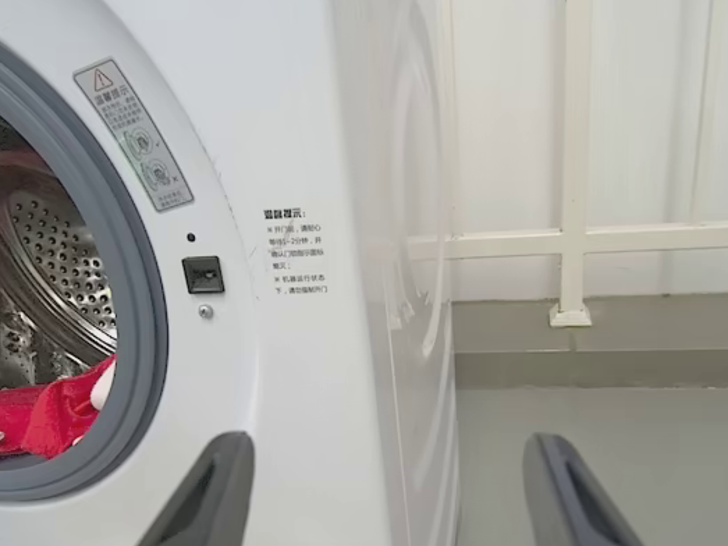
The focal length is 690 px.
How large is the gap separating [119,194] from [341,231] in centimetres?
13.7

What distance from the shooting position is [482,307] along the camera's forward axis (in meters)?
1.457

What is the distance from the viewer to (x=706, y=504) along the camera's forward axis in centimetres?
87.1

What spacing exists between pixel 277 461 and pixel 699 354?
98.3 cm

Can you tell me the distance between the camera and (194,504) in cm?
9.1

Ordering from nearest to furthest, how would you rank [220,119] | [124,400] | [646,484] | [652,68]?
[220,119] → [124,400] → [646,484] → [652,68]

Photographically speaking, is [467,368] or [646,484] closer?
[646,484]

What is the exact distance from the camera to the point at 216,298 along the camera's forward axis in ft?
1.353

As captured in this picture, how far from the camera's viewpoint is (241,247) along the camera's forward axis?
39.7 centimetres

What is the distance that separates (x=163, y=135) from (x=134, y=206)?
0.048m

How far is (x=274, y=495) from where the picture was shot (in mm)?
426

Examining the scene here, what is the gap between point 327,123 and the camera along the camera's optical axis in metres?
0.351

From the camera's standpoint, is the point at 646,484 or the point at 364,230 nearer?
the point at 364,230

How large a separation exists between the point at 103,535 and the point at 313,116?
13.82 inches

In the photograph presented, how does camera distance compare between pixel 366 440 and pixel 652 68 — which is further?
pixel 652 68

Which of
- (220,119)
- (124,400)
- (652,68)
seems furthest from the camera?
(652,68)

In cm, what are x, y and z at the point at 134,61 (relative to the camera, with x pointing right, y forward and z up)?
(-11.9, 37.8, 10.8)

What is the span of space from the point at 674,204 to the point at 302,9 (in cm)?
114.8

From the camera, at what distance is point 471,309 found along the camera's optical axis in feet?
4.731

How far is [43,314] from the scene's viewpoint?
881 mm

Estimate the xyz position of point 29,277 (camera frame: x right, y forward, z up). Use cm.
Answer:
(-42.2, 87.5, -0.7)

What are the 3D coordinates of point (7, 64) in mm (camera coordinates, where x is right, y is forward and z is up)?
(-194, 395, 112)

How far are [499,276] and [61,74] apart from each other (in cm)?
113.9
